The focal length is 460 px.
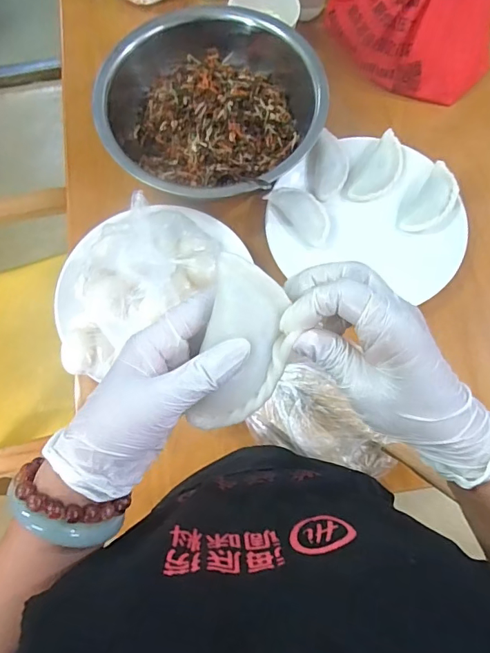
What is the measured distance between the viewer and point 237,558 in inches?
10.59

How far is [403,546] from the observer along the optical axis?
24.5 cm

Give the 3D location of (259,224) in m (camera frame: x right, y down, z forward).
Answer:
(0.022, -0.159, 0.715)

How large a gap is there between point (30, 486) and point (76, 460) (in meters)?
0.037

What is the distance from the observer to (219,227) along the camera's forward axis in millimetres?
694

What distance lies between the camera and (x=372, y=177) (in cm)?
70.6

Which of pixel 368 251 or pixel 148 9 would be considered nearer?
pixel 368 251

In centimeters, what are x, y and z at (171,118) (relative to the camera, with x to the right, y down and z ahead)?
(-11.4, -32.4, 71.5)

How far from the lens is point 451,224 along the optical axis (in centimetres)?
67.8

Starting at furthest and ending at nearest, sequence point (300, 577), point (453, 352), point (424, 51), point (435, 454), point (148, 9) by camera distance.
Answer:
point (148, 9)
point (424, 51)
point (453, 352)
point (435, 454)
point (300, 577)

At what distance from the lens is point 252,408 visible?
0.945 feet

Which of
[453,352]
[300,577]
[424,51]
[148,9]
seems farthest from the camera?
[148,9]

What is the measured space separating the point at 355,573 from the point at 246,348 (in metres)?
0.131

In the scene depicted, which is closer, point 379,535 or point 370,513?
point 379,535

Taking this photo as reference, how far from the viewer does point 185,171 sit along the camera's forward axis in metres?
0.705

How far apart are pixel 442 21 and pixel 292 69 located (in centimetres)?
23.5

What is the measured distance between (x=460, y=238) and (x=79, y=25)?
76.0cm

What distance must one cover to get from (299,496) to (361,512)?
5.5 cm

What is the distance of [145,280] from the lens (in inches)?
23.12

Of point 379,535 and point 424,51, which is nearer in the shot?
point 379,535

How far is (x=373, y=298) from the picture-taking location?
258mm

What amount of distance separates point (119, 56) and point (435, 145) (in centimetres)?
51.7

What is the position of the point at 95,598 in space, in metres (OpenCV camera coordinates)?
(-0.075, 0.136, 0.228)
